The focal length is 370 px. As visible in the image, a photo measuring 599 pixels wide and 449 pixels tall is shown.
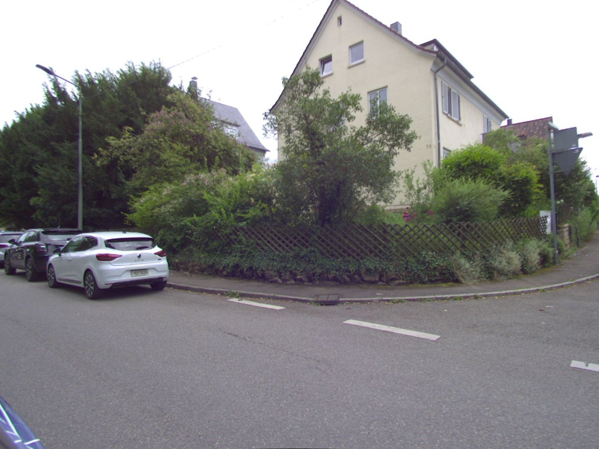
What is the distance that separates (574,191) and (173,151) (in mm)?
15383

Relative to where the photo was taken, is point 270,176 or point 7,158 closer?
point 270,176

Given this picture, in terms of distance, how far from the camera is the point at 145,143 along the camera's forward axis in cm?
1407

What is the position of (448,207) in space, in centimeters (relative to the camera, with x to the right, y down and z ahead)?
(423, -47, 1062)

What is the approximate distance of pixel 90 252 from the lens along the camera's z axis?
26.7 ft

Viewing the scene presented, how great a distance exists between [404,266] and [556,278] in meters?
3.57

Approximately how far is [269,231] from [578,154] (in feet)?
30.0

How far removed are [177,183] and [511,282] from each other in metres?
10.6

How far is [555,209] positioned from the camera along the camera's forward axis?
13.6 metres

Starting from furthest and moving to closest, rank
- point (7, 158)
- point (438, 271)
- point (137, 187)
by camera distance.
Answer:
point (7, 158) → point (137, 187) → point (438, 271)

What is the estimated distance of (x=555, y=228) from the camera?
1120cm

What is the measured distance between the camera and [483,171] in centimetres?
1240

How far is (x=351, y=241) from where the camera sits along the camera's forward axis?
9018 mm

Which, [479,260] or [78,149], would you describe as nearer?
[479,260]

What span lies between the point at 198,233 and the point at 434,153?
10.4m

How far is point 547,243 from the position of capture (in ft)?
34.6

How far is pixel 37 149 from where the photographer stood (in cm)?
1765

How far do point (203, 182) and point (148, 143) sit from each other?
2917 millimetres

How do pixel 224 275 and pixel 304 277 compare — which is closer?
pixel 304 277

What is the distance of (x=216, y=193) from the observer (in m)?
11.7

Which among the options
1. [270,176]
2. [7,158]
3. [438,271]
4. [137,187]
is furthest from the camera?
[7,158]

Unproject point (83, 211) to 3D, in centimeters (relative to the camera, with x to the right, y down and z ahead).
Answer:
(-1000, -58, 1723)

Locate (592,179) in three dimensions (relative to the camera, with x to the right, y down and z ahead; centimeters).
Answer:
(1135, -168, 1450)
